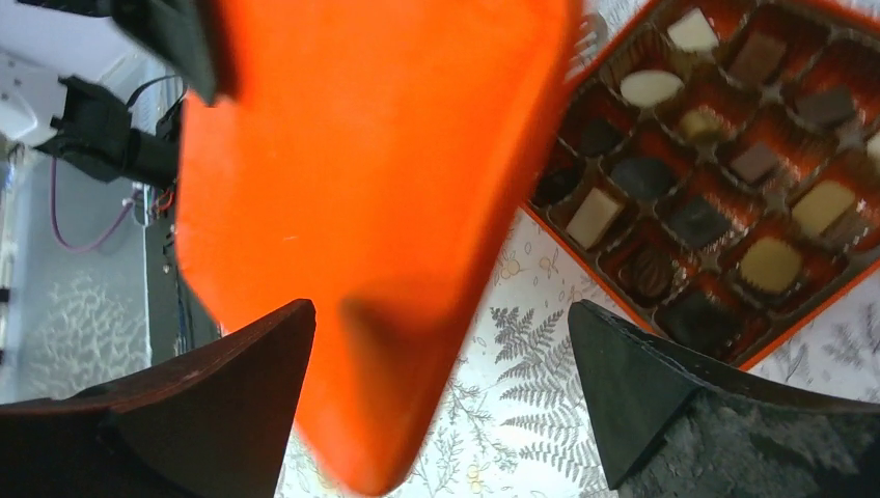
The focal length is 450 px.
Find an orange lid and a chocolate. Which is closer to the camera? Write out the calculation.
Orange lid: at (364, 155), depth ≈ 13.9 cm
Chocolate: at (697, 223), depth ≈ 25.5 cm
Comparison: 13.9 < 25.5
Answer: orange lid
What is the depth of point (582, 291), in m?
0.310
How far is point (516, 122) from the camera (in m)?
0.103
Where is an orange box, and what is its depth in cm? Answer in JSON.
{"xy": [829, 35], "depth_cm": 23.0}
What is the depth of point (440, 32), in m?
0.115
